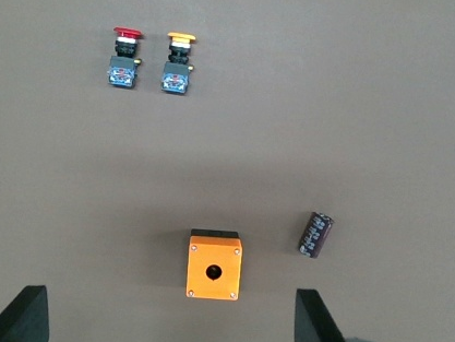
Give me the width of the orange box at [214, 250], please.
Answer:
72 mm
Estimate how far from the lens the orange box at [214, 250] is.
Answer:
575 mm
